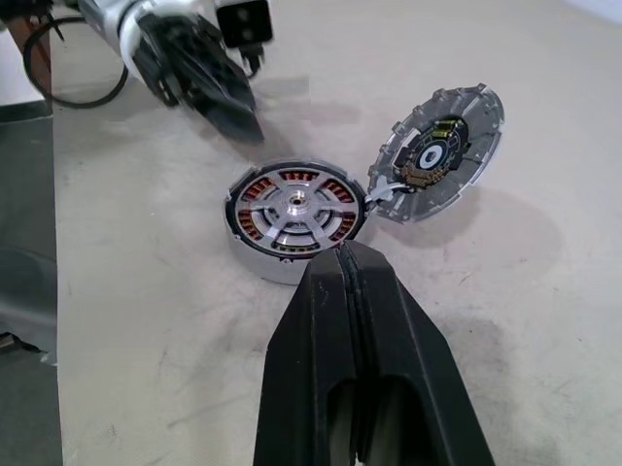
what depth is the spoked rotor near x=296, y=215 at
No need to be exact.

Its depth is about 26 cm.

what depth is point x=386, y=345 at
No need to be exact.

Its depth is about 6 cm.

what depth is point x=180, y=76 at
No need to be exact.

Its depth is about 26 cm.

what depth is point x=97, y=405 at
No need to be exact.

Its depth is about 20 cm.

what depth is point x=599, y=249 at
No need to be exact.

Its depth is about 27 cm.

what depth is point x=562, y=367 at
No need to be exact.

Its depth is about 22 cm.

